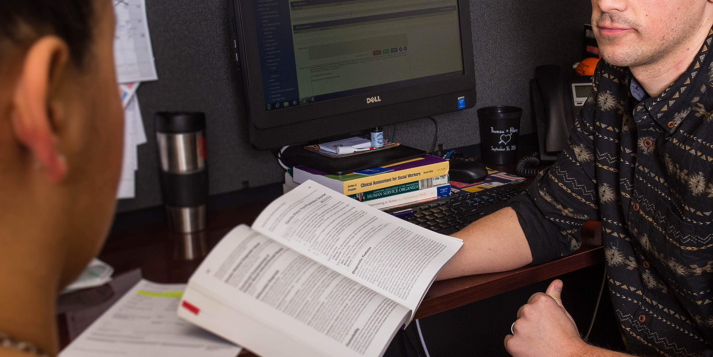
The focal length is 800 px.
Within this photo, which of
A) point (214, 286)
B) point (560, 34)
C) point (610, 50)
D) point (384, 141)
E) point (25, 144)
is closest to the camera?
point (25, 144)

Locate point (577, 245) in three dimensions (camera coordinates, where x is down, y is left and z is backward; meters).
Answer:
(0.11, -0.36, -1.30)

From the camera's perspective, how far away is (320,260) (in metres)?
1.02

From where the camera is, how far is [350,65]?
4.78 ft

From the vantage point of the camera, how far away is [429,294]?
3.45ft

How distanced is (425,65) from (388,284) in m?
0.66

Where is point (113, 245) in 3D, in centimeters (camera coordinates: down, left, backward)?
(11, 39, -129)

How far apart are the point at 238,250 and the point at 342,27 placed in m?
0.57

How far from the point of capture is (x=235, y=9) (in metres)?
1.31

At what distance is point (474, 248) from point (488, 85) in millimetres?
685

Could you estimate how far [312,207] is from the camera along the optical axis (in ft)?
3.72

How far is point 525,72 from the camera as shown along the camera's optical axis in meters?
1.79

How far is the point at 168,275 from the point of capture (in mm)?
1136

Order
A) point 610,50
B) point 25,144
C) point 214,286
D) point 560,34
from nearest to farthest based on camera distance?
point 25,144 → point 214,286 → point 610,50 → point 560,34

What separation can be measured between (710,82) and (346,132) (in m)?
0.64

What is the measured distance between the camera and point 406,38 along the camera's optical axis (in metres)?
1.52

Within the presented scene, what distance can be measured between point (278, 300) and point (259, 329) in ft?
0.15

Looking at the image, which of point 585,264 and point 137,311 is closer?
point 137,311

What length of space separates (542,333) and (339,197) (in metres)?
0.35

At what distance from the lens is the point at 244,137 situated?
150 cm

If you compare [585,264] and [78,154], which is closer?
[78,154]

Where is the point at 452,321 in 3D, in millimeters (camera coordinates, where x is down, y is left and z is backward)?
(329, -222, -1848)
